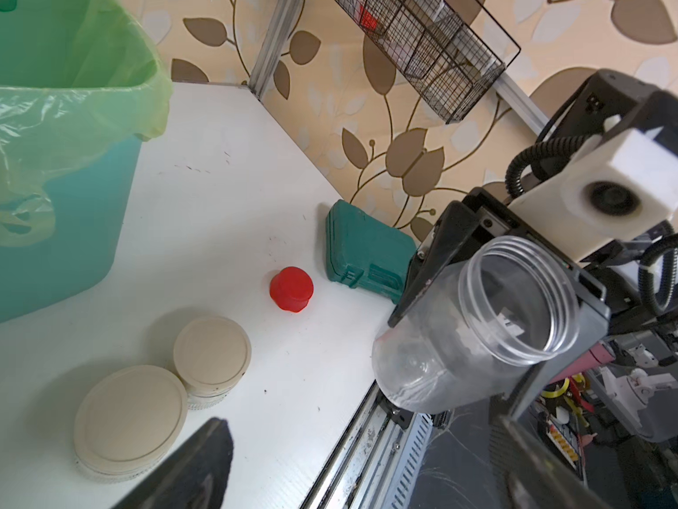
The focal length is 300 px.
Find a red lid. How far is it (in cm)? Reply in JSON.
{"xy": [293, 282], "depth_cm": 48.7}
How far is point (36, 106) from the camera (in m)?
0.156
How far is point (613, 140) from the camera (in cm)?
13.3
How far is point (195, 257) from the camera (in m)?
0.444
